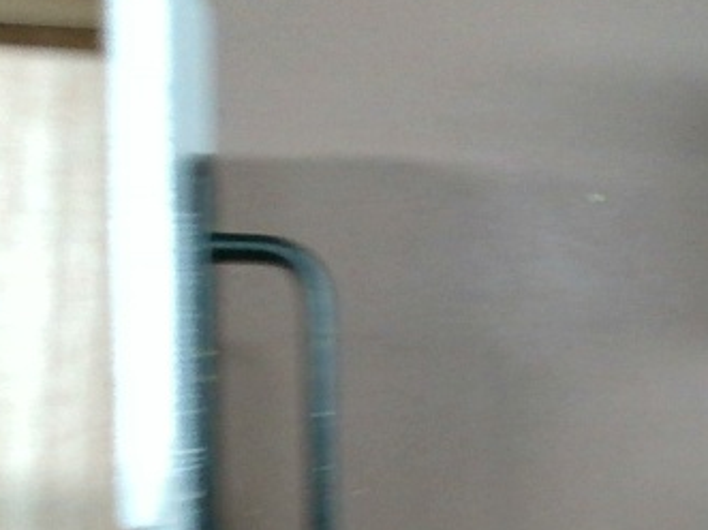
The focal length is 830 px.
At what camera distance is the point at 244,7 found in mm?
385

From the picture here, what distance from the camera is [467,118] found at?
1.241ft

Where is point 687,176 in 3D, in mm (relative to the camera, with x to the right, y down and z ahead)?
(155, -42, 374)

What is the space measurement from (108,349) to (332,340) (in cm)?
10.1

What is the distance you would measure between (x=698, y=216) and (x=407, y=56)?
0.498 feet

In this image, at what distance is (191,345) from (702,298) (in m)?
0.243

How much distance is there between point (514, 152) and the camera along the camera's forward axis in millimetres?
376

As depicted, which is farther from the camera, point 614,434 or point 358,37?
point 358,37

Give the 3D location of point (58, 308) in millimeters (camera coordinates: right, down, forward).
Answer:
(-98, 16, 298)

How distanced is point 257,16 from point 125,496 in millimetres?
214

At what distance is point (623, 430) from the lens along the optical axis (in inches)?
14.10

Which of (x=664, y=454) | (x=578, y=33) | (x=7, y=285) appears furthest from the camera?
(x=578, y=33)

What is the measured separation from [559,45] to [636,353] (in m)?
0.146

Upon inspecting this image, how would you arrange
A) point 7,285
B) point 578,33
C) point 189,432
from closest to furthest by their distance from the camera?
point 189,432, point 7,285, point 578,33

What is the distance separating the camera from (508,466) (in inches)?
14.06

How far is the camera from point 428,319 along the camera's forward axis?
36.6 cm

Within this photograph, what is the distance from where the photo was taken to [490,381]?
1.188 feet

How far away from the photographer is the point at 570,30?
0.383 m

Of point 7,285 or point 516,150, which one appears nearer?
point 7,285

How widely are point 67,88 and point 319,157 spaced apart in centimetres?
10.8

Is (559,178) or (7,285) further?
(559,178)

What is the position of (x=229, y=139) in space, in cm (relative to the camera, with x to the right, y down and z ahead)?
(-5.2, -5.3, 37.8)

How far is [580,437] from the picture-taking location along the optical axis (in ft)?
1.175
